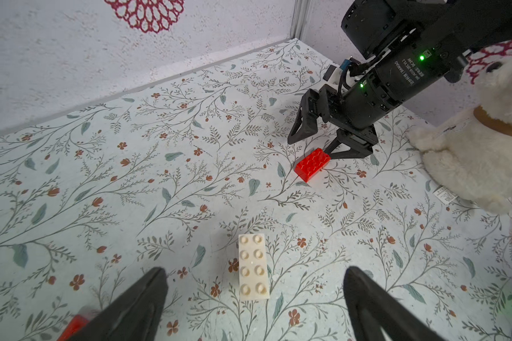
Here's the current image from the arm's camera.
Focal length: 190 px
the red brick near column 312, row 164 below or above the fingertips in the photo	above
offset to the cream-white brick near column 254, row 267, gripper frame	left 0.7cm, then down 9.8cm, then forward 8.0cm
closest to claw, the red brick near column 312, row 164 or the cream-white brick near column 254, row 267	the cream-white brick
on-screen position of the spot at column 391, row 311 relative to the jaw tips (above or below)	below
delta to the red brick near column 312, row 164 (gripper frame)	right 9.3cm, then down 5.9cm, then forward 24.8cm
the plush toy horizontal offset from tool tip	right 36.8cm
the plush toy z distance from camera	32.2cm
